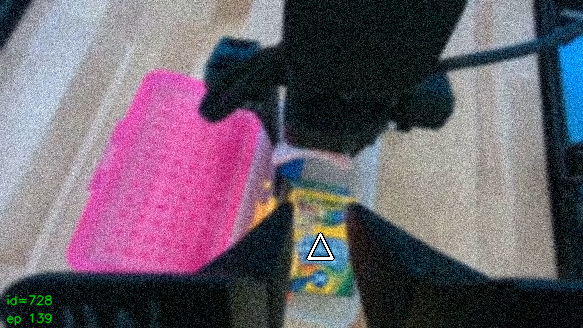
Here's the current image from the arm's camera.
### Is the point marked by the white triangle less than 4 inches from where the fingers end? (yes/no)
No.

